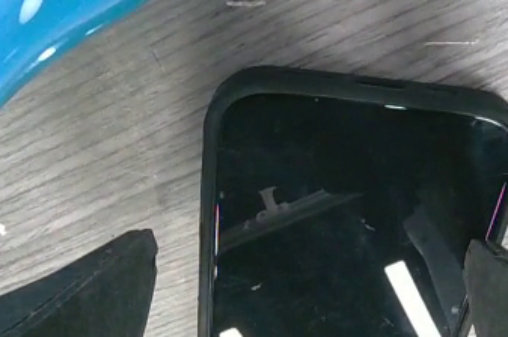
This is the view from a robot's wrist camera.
To bring the tool in line with the black phone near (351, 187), nudge it right.
